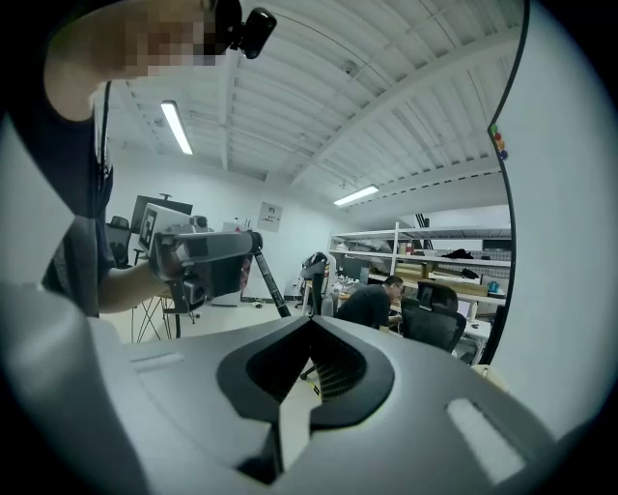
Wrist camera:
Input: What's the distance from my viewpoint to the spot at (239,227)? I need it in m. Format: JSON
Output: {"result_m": 2.399}
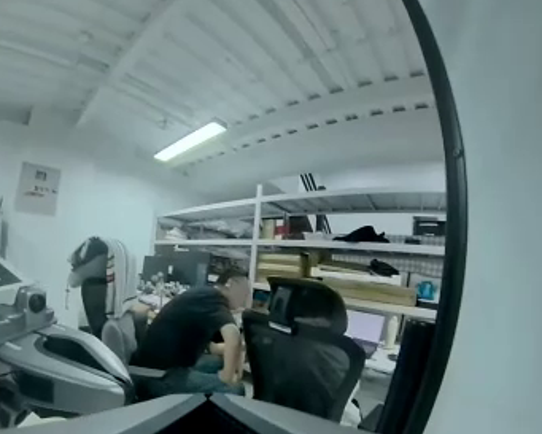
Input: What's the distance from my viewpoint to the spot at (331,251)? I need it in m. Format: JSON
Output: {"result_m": 2.223}
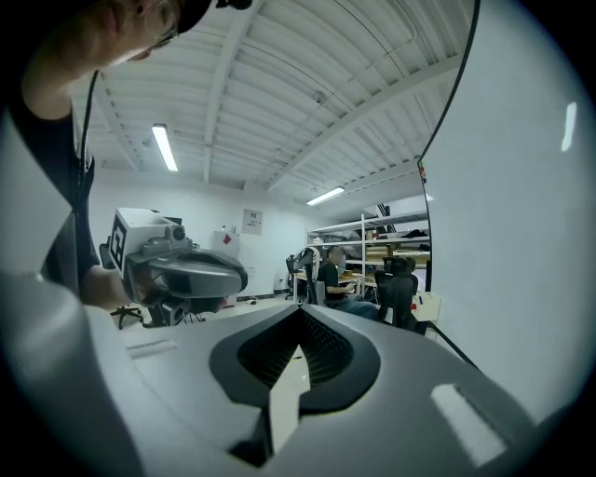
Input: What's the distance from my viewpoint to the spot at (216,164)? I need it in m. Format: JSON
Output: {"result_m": 2.508}
